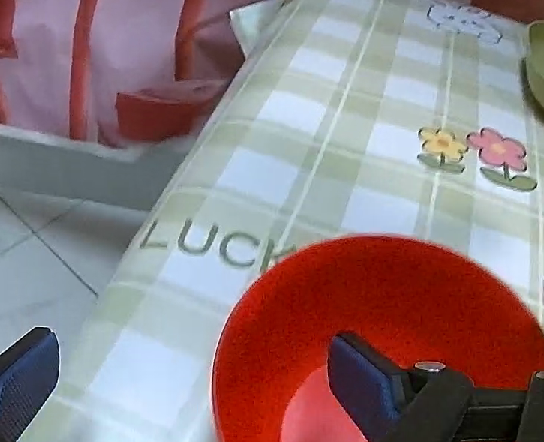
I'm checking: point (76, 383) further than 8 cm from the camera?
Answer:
yes
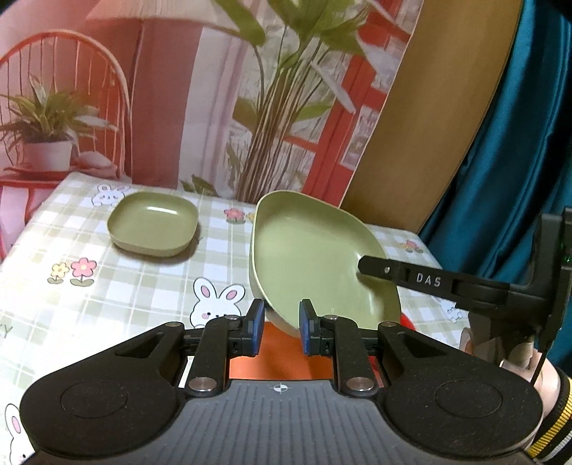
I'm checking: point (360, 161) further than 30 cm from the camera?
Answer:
yes
